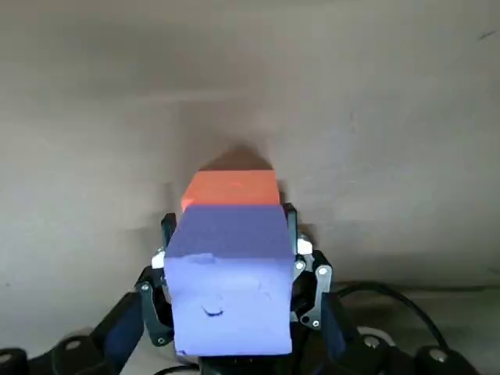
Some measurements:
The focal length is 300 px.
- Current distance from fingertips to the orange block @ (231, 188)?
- 7.2cm
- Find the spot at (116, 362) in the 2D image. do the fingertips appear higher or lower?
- higher
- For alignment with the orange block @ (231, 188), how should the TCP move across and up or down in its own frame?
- left 0.5cm, up 4.9cm
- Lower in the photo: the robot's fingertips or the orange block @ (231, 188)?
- the robot's fingertips
